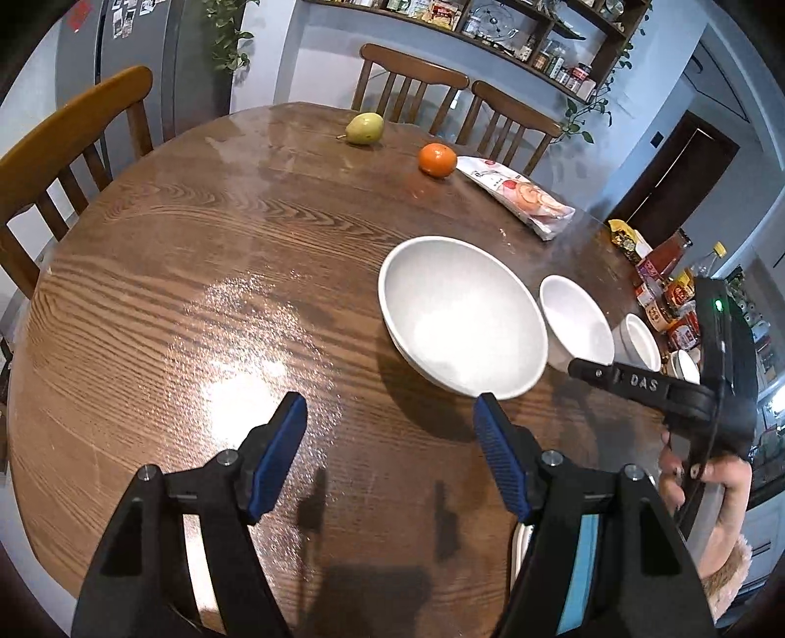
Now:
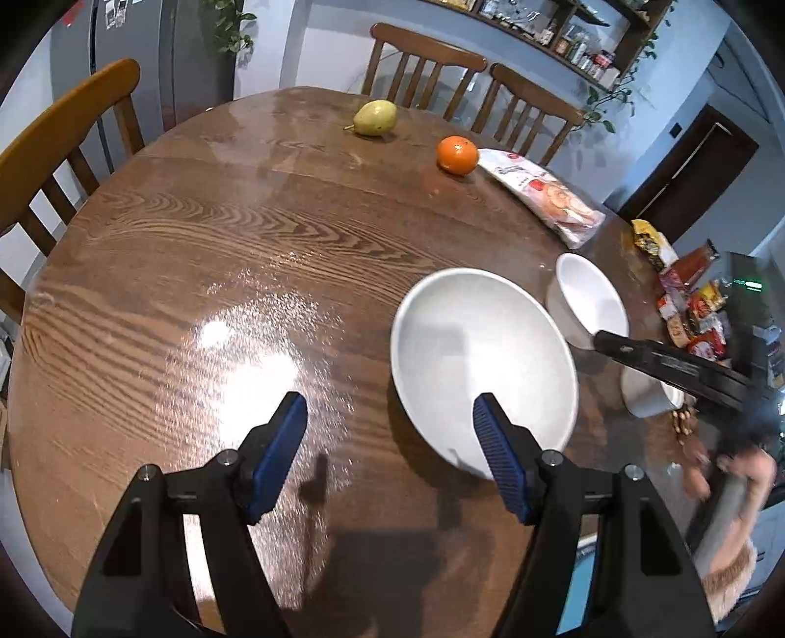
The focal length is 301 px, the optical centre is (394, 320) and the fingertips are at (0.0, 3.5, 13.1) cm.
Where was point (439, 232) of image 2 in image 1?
[422, 222]
